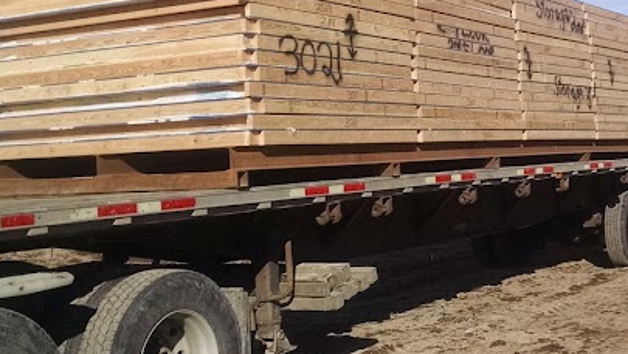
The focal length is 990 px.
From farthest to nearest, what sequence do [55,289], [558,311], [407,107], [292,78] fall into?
[558,311], [407,107], [292,78], [55,289]

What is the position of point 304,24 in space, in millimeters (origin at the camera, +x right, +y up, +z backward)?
(-63, 1114, -7260)

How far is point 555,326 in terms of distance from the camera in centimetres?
992

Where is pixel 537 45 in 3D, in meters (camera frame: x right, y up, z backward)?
(2.53, 1.49, -11.02)

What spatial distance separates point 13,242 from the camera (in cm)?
563

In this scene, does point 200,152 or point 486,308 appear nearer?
point 200,152

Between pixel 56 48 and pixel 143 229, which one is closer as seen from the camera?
pixel 143 229

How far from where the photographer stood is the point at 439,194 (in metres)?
9.22

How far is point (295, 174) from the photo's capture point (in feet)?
25.0

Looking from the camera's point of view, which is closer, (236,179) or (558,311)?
(236,179)

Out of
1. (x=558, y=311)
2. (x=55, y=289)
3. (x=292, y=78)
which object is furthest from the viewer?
(x=558, y=311)

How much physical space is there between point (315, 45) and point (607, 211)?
756 cm

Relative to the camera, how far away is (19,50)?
7.97 m

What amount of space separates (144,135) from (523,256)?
8.10 m

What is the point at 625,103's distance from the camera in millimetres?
13479

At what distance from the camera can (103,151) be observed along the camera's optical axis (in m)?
7.43

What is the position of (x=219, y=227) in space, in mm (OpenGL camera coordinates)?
(-647, -348, -7044)

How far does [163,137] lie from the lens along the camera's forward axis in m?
7.09

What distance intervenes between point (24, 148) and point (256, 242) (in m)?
2.10

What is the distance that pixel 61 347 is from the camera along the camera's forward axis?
19.1ft

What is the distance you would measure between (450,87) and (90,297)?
4346mm

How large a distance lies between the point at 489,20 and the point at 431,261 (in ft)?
17.9

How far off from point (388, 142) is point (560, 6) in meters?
4.64
